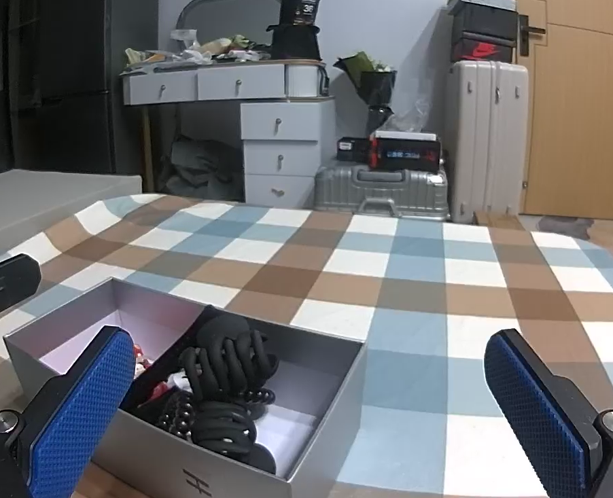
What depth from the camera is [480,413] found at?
9.17 inches

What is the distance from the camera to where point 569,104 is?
1.730m

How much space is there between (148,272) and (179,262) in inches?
1.57

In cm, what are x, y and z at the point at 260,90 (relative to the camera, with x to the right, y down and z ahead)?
(-18.7, -63.8, 160.1)

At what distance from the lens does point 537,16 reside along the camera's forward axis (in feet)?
5.270

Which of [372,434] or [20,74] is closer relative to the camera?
[372,434]

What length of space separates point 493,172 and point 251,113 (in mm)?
1000

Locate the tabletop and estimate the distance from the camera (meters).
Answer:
[438,323], 0.335 meters

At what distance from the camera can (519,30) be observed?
165.9 centimetres

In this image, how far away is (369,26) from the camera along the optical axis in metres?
1.835

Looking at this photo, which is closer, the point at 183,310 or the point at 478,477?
the point at 478,477

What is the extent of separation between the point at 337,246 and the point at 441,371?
24.8cm

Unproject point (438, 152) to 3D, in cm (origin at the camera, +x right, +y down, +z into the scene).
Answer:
(44.4, -32.0, 133.8)

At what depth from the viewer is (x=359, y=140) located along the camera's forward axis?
157.4cm

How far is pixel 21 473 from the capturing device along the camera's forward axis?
0.178 feet

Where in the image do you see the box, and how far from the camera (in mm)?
(233, 479), 137 mm

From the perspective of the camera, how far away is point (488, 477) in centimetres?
18.4

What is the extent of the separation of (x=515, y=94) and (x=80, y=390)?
163.6cm

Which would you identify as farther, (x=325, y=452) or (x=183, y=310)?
(x=183, y=310)
